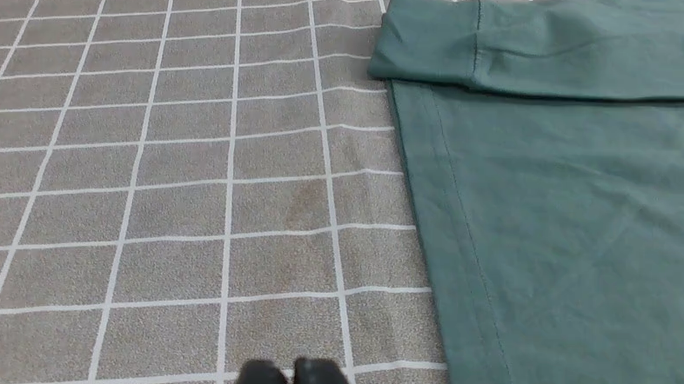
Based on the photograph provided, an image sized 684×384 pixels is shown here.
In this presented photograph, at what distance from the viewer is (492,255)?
342 mm

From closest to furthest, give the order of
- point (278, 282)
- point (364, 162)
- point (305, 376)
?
point (305, 376)
point (278, 282)
point (364, 162)

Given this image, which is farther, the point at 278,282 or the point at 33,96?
the point at 33,96

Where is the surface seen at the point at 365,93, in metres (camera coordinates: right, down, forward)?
(0.013, -0.055, 0.443)

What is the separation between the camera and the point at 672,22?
0.50m

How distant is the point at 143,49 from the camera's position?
0.47m

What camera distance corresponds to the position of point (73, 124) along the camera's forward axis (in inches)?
16.05

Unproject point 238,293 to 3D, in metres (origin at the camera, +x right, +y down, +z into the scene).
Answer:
(-0.042, 0.042, 0.318)

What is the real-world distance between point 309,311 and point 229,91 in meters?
0.17

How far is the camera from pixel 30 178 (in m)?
0.37

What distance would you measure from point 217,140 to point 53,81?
4.51 inches

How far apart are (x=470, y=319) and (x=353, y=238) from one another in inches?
2.52

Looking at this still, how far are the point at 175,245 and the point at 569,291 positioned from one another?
16.6cm

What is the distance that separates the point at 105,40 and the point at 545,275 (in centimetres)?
30.1

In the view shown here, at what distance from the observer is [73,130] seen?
403mm

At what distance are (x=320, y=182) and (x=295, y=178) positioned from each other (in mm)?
13

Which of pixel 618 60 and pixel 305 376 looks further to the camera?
pixel 618 60

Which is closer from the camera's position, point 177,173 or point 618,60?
point 177,173

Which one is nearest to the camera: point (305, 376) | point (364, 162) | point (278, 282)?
point (305, 376)

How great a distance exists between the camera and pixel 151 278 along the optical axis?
0.32 metres

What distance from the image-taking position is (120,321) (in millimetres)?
302

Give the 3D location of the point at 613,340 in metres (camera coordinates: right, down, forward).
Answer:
(0.103, 0.057, 0.308)

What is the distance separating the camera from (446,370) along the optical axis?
292 mm
